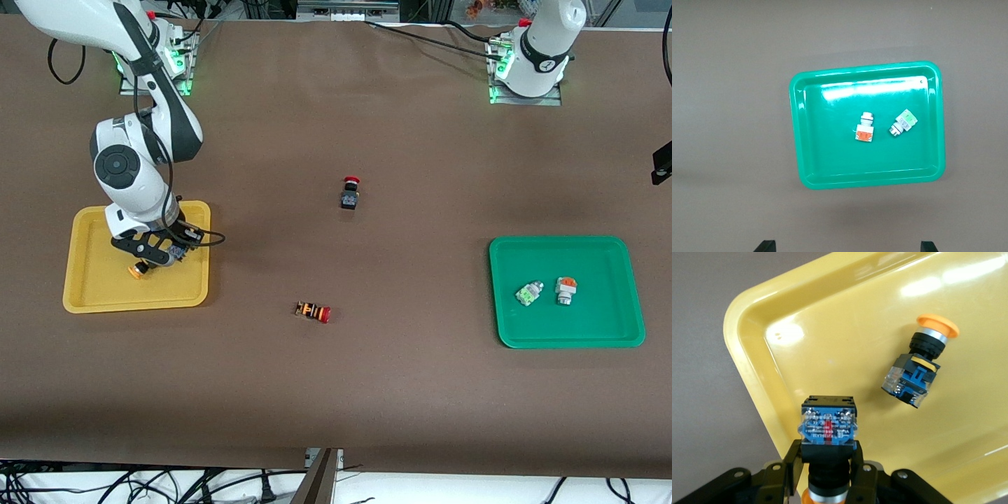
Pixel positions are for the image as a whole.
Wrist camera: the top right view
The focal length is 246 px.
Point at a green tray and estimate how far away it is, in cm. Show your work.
Pixel: (806, 145)
Edge pixels: (794, 133), (944, 119)
Size in the image = √((944 - 794)² + (133 - 119)²) = 151 px
Physical size ≈ 33.2 cm
Depth = focal length × physical size / size in the image = 246 × 33.2 / 151 = 54.1 cm
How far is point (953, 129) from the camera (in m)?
0.561
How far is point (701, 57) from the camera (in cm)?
56.2
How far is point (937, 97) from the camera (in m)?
0.525
